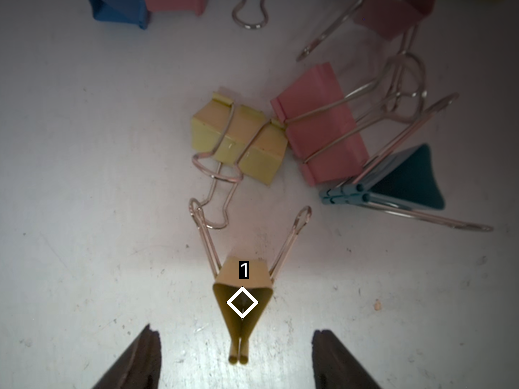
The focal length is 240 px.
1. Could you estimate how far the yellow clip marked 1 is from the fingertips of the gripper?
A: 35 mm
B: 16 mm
B
